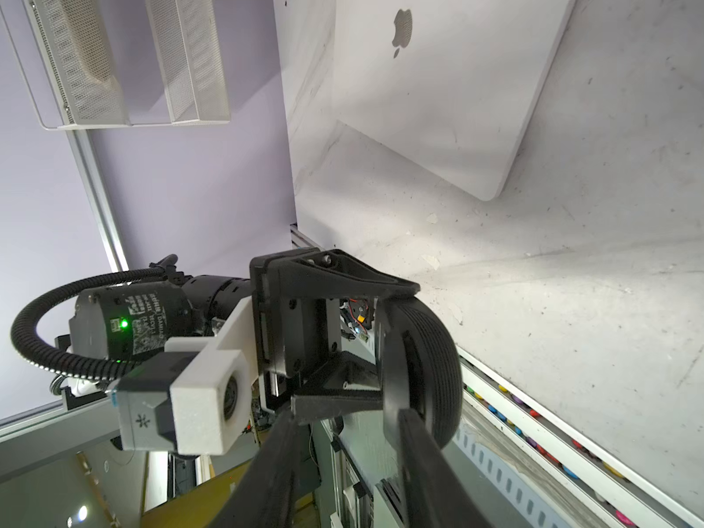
Q: Quick check: how far is pixel (695, 270) from the mouse at pixel (423, 361)?
A: Somewhere around 161 millimeters.
Q: Is pixel (562, 180) more in the foreground than the mouse at pixel (423, 361)? True or false?
A: False
Q: Depth-wise, which is further back, pixel (93, 229) or pixel (107, 36)?
A: Pixel (93, 229), I'd say.
Q: How far does pixel (695, 270) lie from the point of view of this shot?
A: Its depth is about 164 millimeters.
